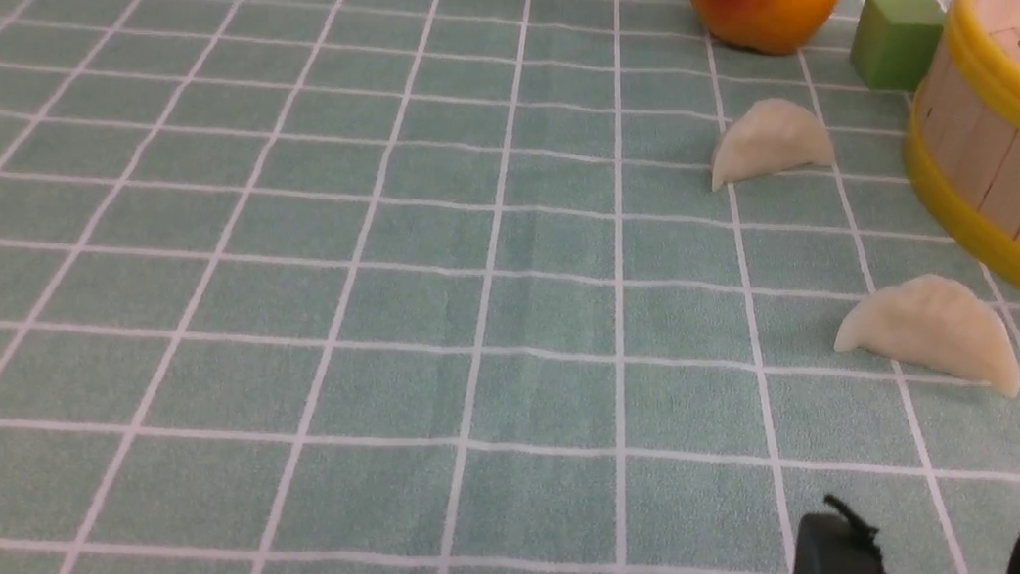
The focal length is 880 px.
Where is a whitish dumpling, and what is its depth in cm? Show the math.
Position in the image: (921, 323)
Edge pixels: (856, 305), (1010, 346)
Size in the image = √((1010 − 856)² + (346 − 305)²) = 159 px
Physical size ≈ 5.1 cm
Depth = focal length × physical size / size in the image = 880 × 5.1 / 159 = 28.2 cm
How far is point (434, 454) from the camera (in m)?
0.25
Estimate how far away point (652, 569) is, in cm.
23.5
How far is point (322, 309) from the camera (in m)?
0.29
